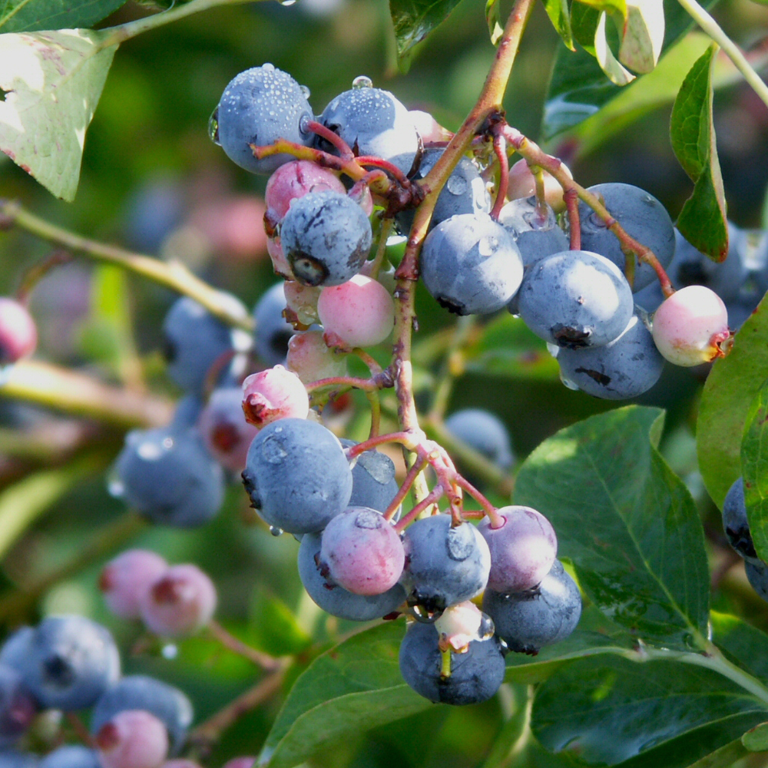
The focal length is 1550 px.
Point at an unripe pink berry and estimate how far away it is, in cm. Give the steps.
Location: (519, 548)
Edge pixels: (513, 591), (524, 507)
Span in pixels = sqrt((524 - 513)**2 + (591 - 507)**2) = 85 px
Actual span ~ 1.1 cm
Depth = focal length * actual span / span in pixels = 1550 * 1.1 / 85 = 20.1 cm
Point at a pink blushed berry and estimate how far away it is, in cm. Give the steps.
Location: (691, 326)
Edge pixels: (673, 363), (709, 289)
Span in pixels = sqrt((709 - 673)**2 + (363 - 289)**2) = 82 px
Actual span ~ 1.1 cm
Depth = focal length * actual span / span in pixels = 1550 * 1.1 / 82 = 20.8 cm
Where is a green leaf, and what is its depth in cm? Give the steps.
Location: (623, 524)
Edge pixels: (570, 427), (690, 646)
Span in pixels = sqrt((690 - 570)**2 + (646 - 427)**2) = 250 px
Actual span ~ 3.8 cm
Depth = focal length * actual span / span in pixels = 1550 * 3.8 / 250 = 23.6 cm
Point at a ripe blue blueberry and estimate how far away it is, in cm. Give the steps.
Location: (297, 475)
Edge pixels: (278, 419), (316, 530)
Span in pixels = sqrt((316 - 278)**2 + (530 - 419)**2) = 117 px
Actual span ~ 1.5 cm
Depth = focal length * actual span / span in pixels = 1550 * 1.5 / 117 = 19.9 cm
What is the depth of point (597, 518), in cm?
24.1
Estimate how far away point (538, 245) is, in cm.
21.4
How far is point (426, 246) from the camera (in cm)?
20.5
